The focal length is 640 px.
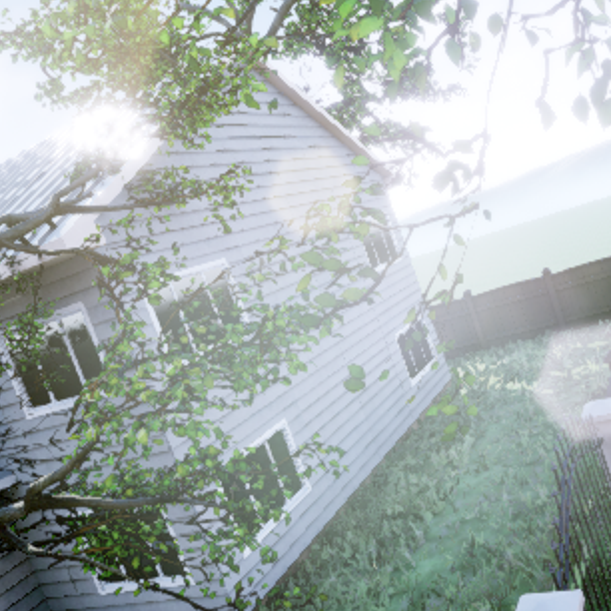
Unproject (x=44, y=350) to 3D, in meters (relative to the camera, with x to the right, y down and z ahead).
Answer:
(-3.56, 0.61, 10.12)

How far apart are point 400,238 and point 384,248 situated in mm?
1057

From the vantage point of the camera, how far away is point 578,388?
13.5 metres

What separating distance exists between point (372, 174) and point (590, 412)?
11.6m

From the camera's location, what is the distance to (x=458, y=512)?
35.0 ft

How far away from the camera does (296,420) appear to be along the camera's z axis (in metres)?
12.0

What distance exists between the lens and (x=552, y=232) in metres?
52.9

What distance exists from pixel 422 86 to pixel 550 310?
57.1ft

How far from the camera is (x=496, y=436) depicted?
43.1 feet

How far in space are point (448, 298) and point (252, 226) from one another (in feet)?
25.4

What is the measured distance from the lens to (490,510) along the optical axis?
405 inches

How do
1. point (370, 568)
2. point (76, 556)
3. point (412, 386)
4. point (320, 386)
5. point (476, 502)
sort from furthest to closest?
1. point (412, 386)
2. point (320, 386)
3. point (476, 502)
4. point (370, 568)
5. point (76, 556)

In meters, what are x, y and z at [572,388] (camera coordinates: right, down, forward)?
(6.21, 1.93, 14.00)

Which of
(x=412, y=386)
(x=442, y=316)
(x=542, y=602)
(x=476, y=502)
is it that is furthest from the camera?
(x=442, y=316)

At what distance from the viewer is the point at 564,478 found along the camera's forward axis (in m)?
5.09

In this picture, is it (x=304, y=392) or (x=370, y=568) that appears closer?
(x=370, y=568)

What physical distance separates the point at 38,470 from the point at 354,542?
5103mm

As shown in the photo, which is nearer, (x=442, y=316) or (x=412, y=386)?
(x=412, y=386)

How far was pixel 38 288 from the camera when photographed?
9393 millimetres

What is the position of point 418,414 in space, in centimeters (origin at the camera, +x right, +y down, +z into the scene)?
(292, 270, 1586)

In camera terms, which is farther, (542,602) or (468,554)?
(468,554)

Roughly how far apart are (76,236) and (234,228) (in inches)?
136

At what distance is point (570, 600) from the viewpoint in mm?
3977
